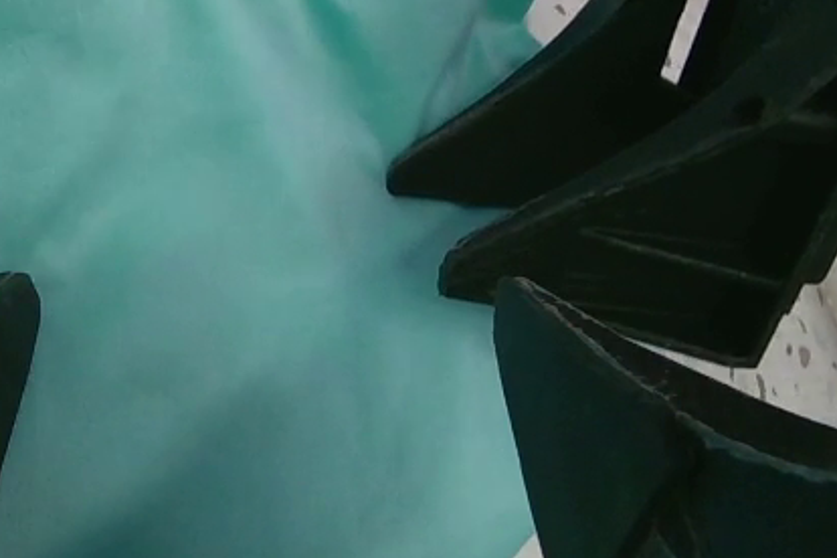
> Where's the teal fabric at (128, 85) relative to the claw, left or right? Tell me briefly.
Left, as far as I can tell.
> Does the TCP fall short of the teal fabric after 0.83 in along its heading? True or false?
True.
